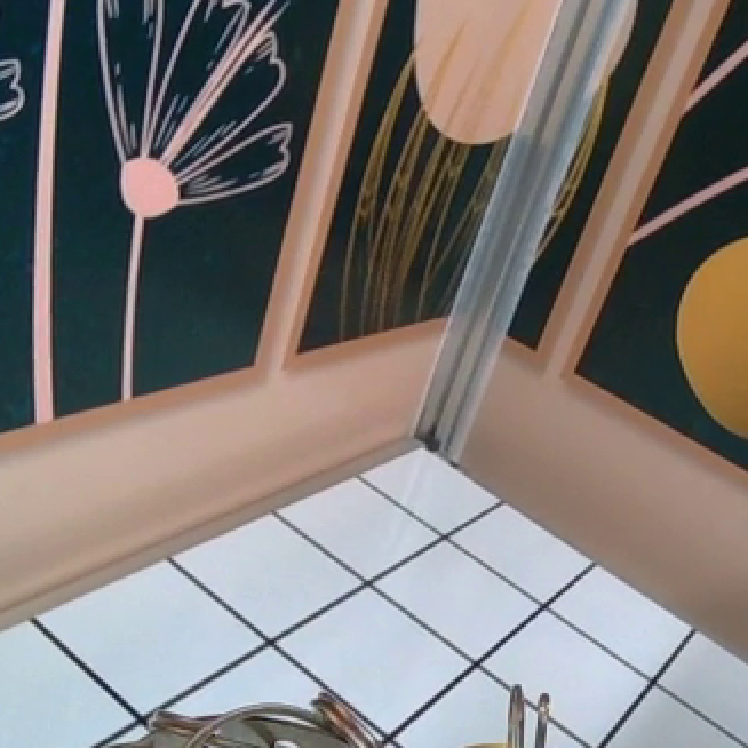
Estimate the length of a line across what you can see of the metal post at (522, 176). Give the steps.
Physical size ~ 5.3 cm
Opposite edges: (501, 169), (559, 190)
Apparent size = sqrt((559 - 501)**2 + (190 - 169)**2) = 62 px
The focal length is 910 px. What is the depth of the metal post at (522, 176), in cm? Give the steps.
Depth = focal length * physical size / apparent size = 910 * 5.3 / 62 = 77.8 cm
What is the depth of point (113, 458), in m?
0.564
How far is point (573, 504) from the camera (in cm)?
87.5
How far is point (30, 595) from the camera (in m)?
0.546
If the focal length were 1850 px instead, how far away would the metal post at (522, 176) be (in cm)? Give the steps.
Depth = focal length * physical size / apparent size = 1850 * 5.3 / 62 = 158.1 cm
